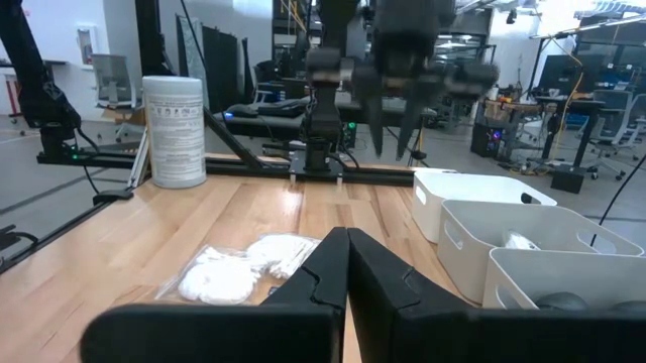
From where the picture was taken, the surface at <418, 290> is about 2.5 inches away.
The actual distance between the surface at <167, 171> and the surface at <34, 336> is close to 15.0 inches.
The estimated depth of the surface at <103, 214> from the camera is 20.2 inches.
The surface at <532, 35> appears at a camera distance of 168.8 inches.
The surface at <61, 25> is at a depth of 150.0 inches.
